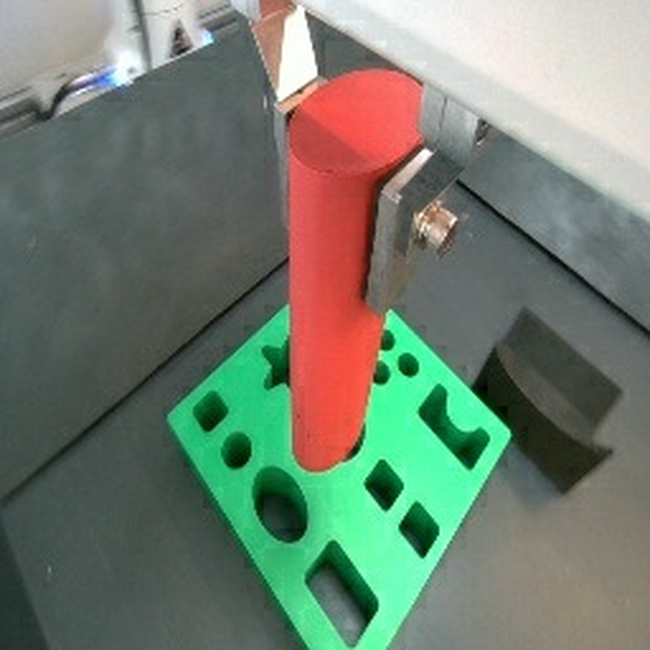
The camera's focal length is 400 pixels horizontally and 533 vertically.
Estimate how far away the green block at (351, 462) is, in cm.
33.8
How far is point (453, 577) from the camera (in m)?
0.36
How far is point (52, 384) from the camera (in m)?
0.38
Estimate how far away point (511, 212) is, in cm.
58.5
